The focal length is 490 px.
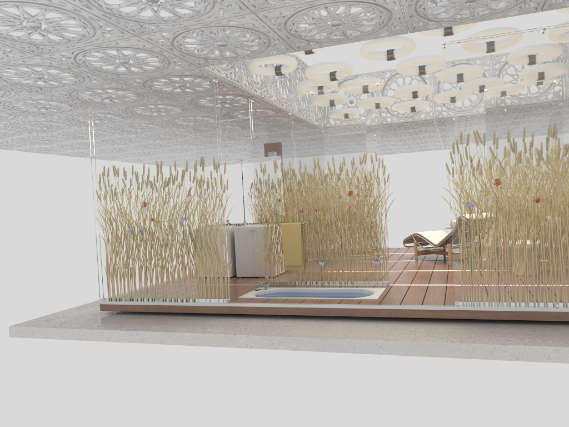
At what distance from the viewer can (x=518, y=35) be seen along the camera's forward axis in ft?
15.1

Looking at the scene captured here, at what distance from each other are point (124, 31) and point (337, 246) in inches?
142

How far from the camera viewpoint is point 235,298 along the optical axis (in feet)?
19.7

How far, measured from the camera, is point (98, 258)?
6286 millimetres

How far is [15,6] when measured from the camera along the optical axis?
3.91 metres

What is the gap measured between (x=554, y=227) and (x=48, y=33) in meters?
4.99

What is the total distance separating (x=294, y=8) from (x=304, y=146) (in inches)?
100

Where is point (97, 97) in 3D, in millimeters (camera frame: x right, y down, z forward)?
(-2356, -1467, 6209)

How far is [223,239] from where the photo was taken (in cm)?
570

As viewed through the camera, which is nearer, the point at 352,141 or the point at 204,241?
the point at 204,241

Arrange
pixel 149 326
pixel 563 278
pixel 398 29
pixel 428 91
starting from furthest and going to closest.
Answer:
pixel 428 91 → pixel 149 326 → pixel 398 29 → pixel 563 278

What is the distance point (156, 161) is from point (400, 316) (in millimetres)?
3337

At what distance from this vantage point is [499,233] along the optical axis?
4.72 metres

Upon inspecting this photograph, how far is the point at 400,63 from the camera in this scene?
7177 millimetres

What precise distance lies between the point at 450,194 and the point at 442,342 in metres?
1.45

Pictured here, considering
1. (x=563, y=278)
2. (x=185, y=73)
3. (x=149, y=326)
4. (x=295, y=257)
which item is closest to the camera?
(x=563, y=278)

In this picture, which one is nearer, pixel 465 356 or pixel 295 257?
pixel 465 356

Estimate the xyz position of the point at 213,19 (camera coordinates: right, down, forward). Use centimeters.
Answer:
(-64, -173, 439)

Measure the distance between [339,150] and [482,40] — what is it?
7.45ft

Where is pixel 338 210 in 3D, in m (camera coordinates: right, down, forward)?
(0.72, -0.04, 6.51)

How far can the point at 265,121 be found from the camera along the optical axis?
6808mm

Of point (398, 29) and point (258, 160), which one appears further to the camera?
point (258, 160)

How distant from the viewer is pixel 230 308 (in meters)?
5.72
